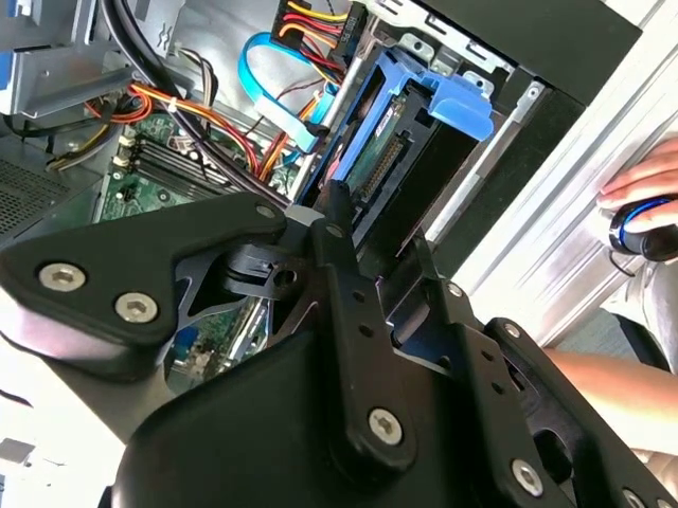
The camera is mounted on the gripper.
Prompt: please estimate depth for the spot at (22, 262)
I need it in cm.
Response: It's roughly 6.5 cm from the lens.

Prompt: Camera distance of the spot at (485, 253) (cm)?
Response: It's roughly 43.3 cm from the lens.

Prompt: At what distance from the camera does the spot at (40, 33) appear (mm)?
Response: The camera is 208 mm from the spot at (40, 33).

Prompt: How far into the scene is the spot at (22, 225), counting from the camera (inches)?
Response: The depth is 11.8 in.

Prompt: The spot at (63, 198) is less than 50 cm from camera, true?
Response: Yes.

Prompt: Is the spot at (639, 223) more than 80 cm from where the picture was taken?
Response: No.

